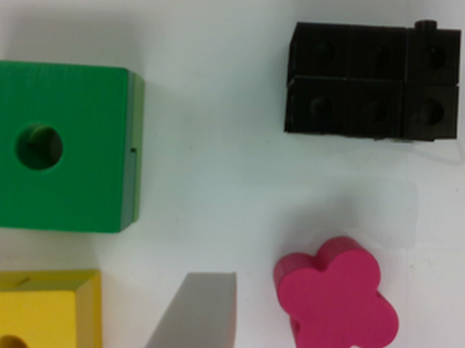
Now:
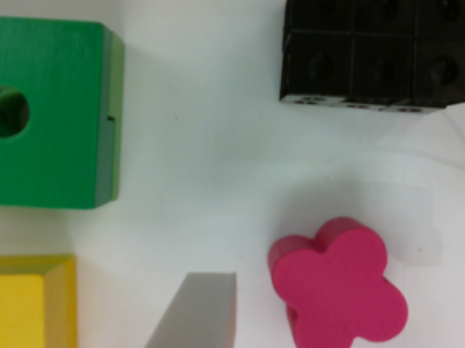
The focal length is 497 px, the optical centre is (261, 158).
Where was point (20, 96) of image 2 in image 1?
[51, 131]
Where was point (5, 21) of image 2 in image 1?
[40, 67]
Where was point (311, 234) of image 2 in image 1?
[312, 252]
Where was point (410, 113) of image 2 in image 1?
[403, 143]
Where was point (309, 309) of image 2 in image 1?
[311, 322]
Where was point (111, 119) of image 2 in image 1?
[133, 151]
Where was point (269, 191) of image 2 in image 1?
[274, 212]
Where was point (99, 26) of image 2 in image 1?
[125, 72]
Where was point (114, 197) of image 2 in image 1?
[135, 219]
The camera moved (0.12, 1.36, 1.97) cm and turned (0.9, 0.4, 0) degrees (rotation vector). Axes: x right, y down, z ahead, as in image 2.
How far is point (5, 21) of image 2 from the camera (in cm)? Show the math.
Match in image 1: (40, 67)
Lens distortion: small
Without the rotation = (40, 67) rotated by (-0.9, -0.4, 0) degrees = (36, 75)
Parallax in y = 75 − 21 = 54 px
Pixels from centre = 75 − 158 = -83 px
Depth = (focal length × move down − pixels from centre × move ahead) ÷ parallax = (497 × 1.36 − (-83) × 1.97) ÷ 54 = (675.92 − (-163.51)) ÷ 54 = 839.43 ÷ 54 = 15.5 cm
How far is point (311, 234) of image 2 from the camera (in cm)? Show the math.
Match in image 1: (312, 252)
Lens distortion: small
Without the rotation = (312, 252) rotated by (-0.9, -0.4, 0) degrees = (309, 260)
Parallax in y = 260 − 234 = 26 px
Pixels from centre = 260 − 158 = 102 px
Depth = (focal length × move down − pixels from centre × move ahead) ÷ parallax = (497 × 1.36 − 102 × 1.97) ÷ 26 = (675.92 − 200.94) ÷ 26 = 474.98 ÷ 26 = 18.3 cm
